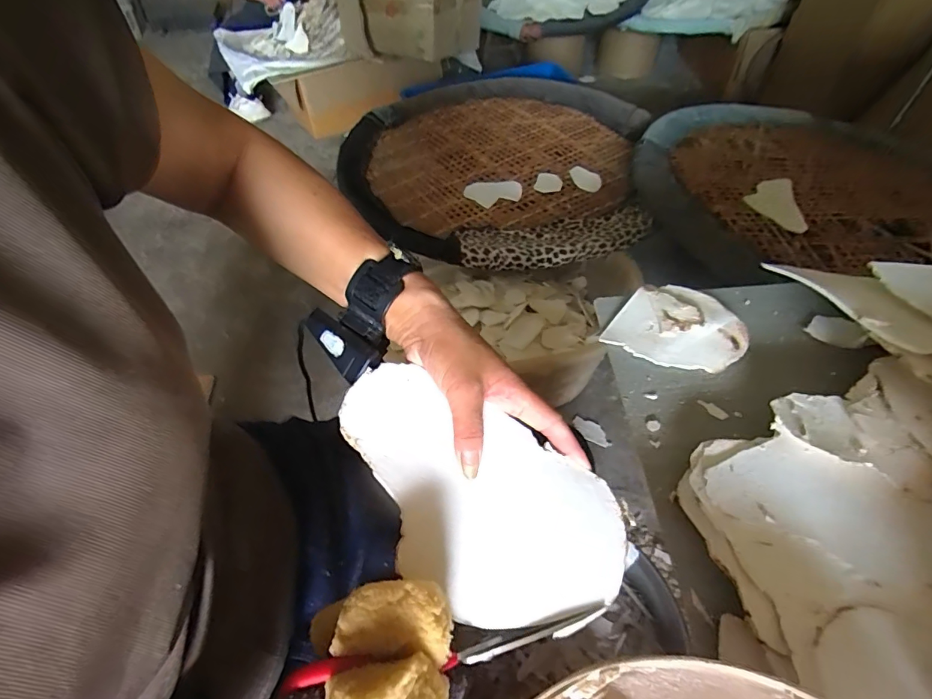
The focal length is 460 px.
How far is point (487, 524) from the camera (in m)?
0.304
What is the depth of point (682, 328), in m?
0.480
